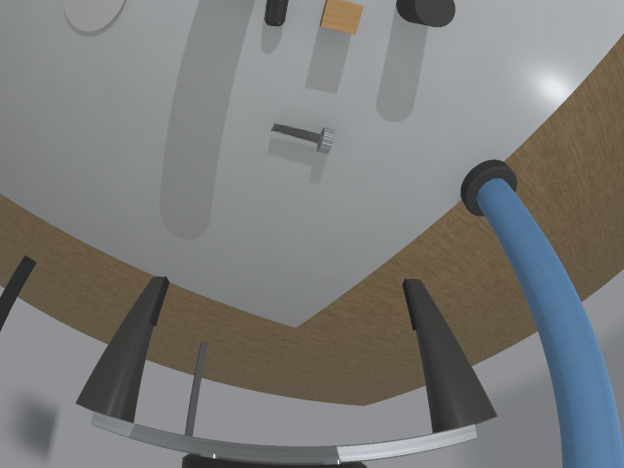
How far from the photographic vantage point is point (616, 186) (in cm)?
129.7

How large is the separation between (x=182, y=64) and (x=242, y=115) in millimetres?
92

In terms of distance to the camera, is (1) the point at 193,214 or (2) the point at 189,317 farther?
(2) the point at 189,317

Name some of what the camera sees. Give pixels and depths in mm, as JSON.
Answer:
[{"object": "block", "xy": [341, 16], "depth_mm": 195}, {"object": "cylinder", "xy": [426, 11], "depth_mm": 170}, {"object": "bolt", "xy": [321, 139], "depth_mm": 299}]

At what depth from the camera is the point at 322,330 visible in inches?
99.00

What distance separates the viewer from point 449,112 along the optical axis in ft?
0.95

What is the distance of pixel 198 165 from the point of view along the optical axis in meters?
0.34

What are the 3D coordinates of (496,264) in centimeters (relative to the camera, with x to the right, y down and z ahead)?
(142.5, 23.8, 188.8)

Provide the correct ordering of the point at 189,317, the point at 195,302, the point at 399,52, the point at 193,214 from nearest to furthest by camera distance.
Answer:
the point at 399,52
the point at 193,214
the point at 195,302
the point at 189,317

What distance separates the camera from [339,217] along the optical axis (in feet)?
1.33

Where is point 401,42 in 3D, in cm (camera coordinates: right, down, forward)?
(9.2, -19.7, 23.7)

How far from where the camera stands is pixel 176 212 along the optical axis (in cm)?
39.7

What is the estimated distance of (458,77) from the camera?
25.8 cm

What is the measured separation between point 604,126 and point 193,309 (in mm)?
3393

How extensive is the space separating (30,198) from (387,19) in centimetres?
65.0

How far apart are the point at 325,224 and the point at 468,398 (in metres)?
0.35

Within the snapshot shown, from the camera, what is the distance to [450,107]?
284 millimetres
